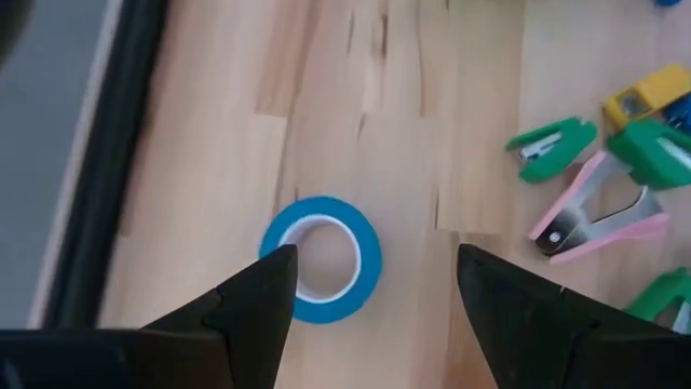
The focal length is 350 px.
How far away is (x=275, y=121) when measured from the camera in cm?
21.1

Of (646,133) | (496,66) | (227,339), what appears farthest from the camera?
(496,66)

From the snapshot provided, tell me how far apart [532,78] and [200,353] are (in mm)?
212

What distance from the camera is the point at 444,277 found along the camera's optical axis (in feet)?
0.607

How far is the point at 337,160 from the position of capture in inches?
7.96

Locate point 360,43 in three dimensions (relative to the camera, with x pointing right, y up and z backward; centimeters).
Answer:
(0.8, 9.4, -21.2)

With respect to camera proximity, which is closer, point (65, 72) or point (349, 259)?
point (349, 259)

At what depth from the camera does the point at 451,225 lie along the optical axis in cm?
18.9

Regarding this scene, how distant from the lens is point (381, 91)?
0.674 ft

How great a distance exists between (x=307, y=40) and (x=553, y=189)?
0.167m

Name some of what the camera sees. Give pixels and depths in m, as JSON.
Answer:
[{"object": "pink remover", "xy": [578, 230], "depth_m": 0.168}]

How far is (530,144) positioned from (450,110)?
0.046 m

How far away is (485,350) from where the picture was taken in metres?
0.090

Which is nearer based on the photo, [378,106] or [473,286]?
[473,286]

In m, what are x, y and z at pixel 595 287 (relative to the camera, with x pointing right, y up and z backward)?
(0.125, -0.045, -0.175)

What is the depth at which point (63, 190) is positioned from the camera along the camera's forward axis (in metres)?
0.213

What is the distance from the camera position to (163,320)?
0.062 metres

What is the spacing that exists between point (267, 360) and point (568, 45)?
0.222 metres
